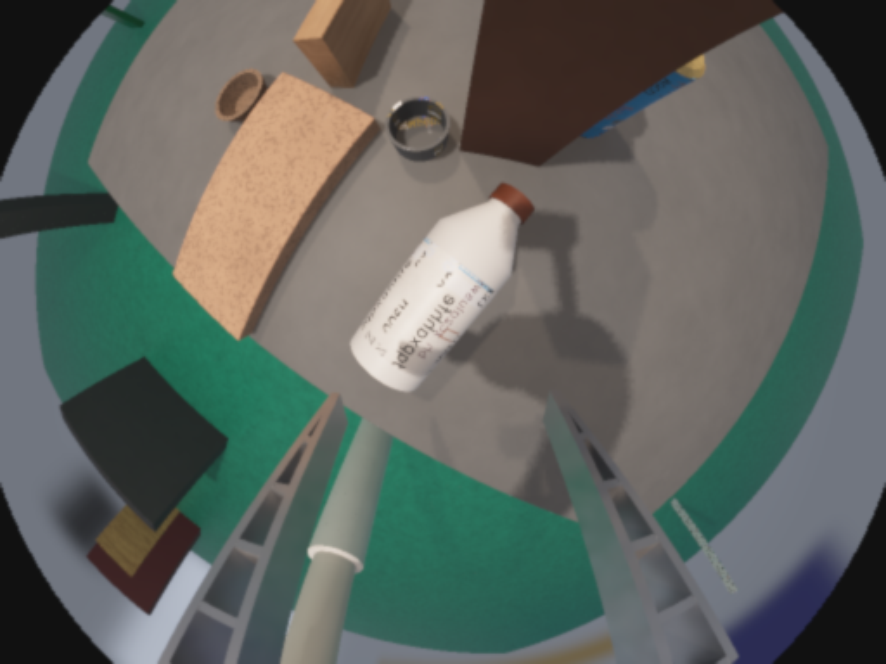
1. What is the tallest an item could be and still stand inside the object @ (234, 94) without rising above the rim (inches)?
0.8 inches
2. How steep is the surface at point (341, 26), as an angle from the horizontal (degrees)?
90°
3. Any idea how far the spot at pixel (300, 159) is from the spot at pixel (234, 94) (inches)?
5.4 inches
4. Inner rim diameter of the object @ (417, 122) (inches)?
1.6 inches
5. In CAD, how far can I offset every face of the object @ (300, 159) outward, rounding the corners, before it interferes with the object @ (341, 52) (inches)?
0.4 inches
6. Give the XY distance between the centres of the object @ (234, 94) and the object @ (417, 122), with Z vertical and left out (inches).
7.2 inches
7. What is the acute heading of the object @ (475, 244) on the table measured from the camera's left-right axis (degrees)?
52°
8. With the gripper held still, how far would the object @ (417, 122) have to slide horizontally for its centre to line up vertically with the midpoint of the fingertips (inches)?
6.2 inches
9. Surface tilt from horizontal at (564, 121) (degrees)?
90°
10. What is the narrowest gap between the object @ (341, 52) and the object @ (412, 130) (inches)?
2.3 inches
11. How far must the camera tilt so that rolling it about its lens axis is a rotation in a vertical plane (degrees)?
73°
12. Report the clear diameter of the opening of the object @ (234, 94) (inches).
1.9 inches
